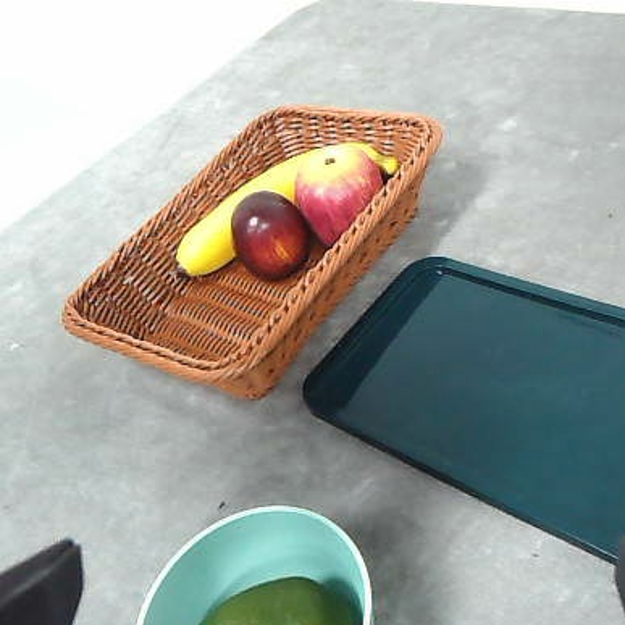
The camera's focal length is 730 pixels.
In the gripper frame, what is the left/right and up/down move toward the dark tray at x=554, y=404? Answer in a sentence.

To center the dark tray at x=554, y=404 on the tool axis, the gripper moves 12.5cm to the right and 9.9cm down.

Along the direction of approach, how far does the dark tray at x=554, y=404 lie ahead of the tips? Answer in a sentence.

The along-axis distance from the fingertips to the dark tray works out to 30.3cm.

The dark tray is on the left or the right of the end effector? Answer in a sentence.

The side of the gripper that the dark tray is on is the right.

